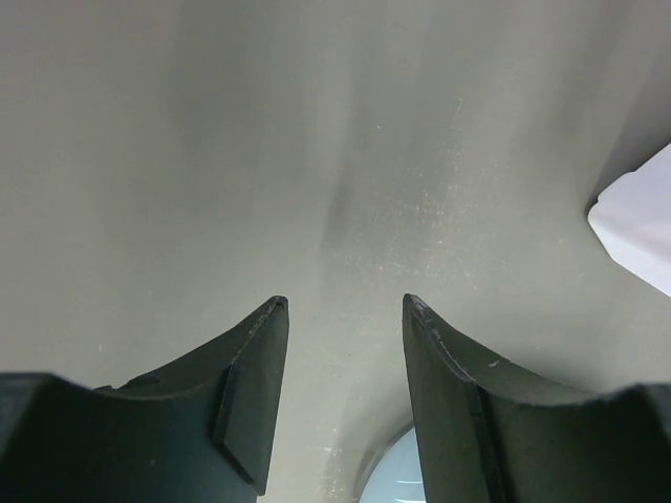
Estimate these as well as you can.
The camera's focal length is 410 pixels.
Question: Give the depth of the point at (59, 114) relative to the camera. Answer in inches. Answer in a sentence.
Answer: The range from the camera to the point at (59, 114) is 6 inches.

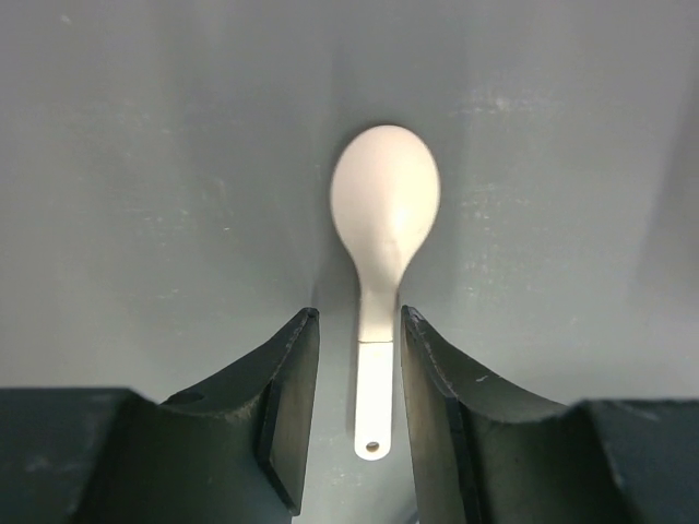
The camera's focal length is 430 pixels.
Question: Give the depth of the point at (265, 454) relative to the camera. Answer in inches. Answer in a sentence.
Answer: The range from the camera to the point at (265, 454) is 3 inches.

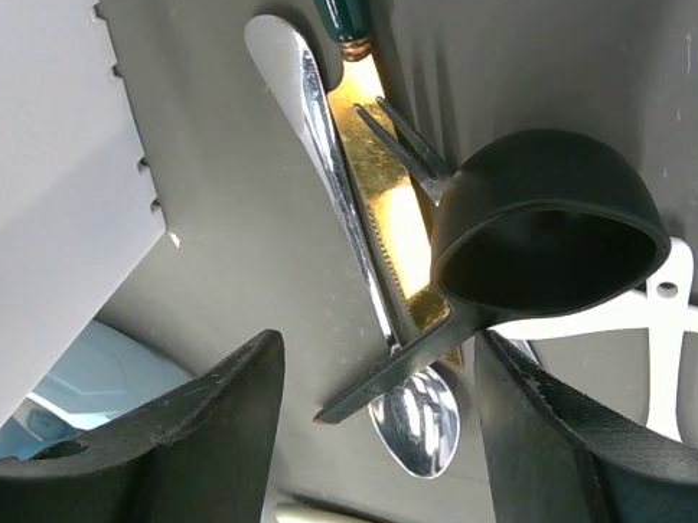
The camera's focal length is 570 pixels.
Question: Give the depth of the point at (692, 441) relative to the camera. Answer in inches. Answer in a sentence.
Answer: The range from the camera to the point at (692, 441) is 7 inches.

